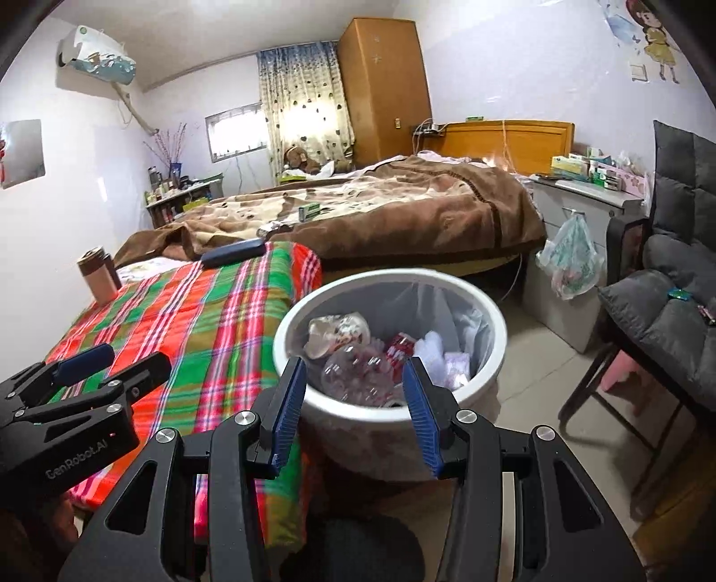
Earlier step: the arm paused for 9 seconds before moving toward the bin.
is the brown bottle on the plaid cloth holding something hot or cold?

Can't tell from the photo, since the temperature of what's inside doesn't show.

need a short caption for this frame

Gripper facing a trash bin in a bedroom

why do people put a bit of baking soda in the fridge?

It helps absorb unpleasant odors.

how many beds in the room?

just one

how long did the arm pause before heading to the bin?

It paused for 9 seconds.

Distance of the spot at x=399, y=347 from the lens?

349 millimetres

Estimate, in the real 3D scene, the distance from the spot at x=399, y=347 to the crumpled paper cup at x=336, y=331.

89 millimetres

